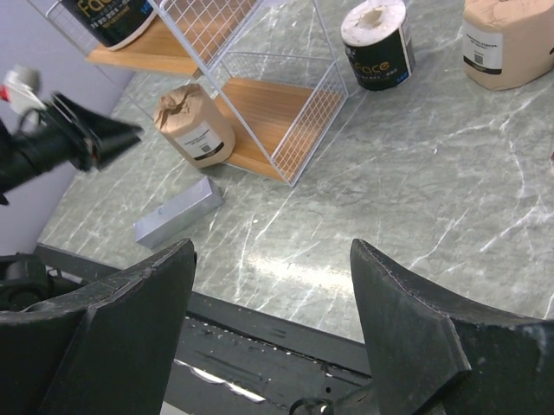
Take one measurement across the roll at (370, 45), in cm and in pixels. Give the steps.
Physical size ≈ 9.7 cm
Edge pixels: (345, 50), (410, 38)
Apparent size = √((410 - 345)² + (50 - 38)²) = 66 px
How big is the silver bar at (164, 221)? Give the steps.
Physical size ≈ 17.3 cm
Edge pixels: (136, 240), (217, 188)
Apparent size = √((217 - 136)² + (240 - 188)²) = 96 px
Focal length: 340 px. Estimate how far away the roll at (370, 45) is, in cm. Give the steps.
Depth = focal length · physical size / apparent size = 340 · 9.7 / 66 = 50.0 cm
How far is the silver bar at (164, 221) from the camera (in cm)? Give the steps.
Depth = focal length · physical size / apparent size = 340 · 17.3 / 96 = 61.3 cm
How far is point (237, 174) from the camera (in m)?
0.626
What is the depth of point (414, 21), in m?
0.615
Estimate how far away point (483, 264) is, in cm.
39.3
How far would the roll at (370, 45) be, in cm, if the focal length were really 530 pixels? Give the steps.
Depth = focal length · physical size / apparent size = 530 · 9.7 / 66 = 77.9 cm
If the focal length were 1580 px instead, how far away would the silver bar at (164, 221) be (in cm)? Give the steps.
Depth = focal length · physical size / apparent size = 1580 · 17.3 / 96 = 284.7 cm
